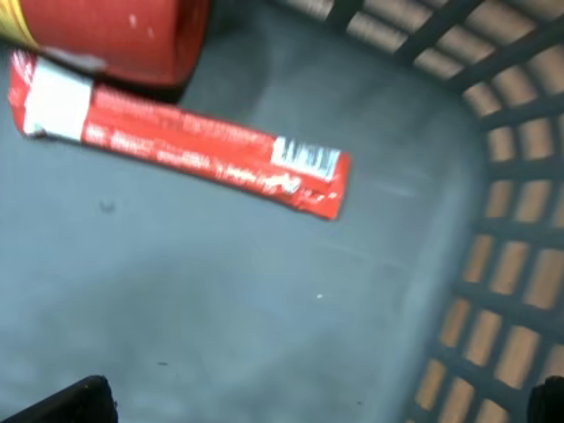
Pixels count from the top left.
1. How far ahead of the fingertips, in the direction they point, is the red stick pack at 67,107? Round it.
12 centimetres.
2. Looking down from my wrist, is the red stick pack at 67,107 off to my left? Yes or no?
Yes.
